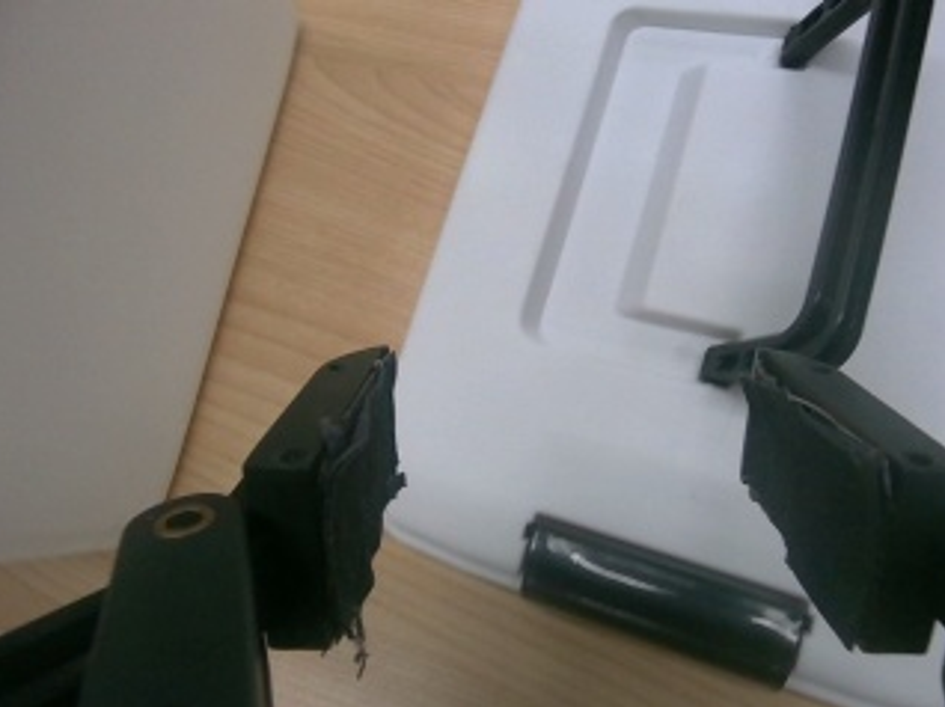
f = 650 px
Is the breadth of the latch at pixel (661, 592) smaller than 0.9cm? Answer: No.
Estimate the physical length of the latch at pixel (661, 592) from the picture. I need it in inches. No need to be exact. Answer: 3in.
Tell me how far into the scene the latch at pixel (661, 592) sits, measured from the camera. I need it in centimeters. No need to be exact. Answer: Its depth is about 16cm.
